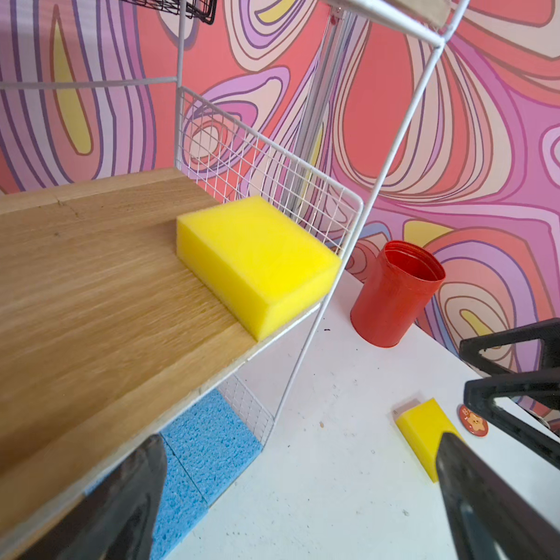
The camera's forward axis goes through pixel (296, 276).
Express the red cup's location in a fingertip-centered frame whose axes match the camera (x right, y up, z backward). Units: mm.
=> (162, 45, -392)
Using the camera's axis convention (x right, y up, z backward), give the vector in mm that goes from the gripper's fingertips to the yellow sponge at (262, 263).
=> (-22, 57, -93)
